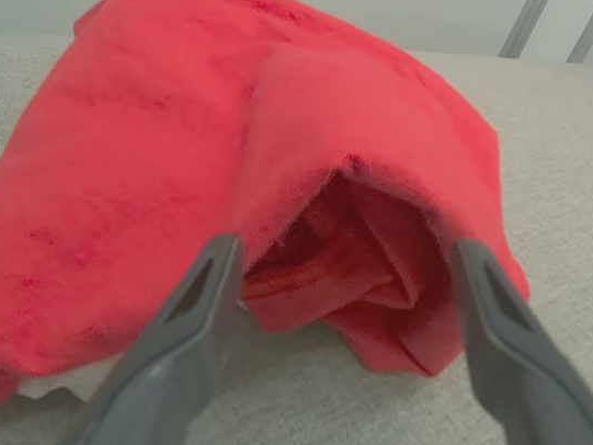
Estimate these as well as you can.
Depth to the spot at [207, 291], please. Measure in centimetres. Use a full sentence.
The spot at [207, 291] appears at a camera distance of 9 centimetres.

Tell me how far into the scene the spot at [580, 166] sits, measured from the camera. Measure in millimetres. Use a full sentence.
The z-distance from the camera to the spot at [580, 166] is 340 millimetres.

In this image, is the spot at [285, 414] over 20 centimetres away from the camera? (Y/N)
N

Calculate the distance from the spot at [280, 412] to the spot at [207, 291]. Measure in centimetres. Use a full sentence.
Taking depth into account, the spot at [280, 412] and the spot at [207, 291] are 7 centimetres apart.

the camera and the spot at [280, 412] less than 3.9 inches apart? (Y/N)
N

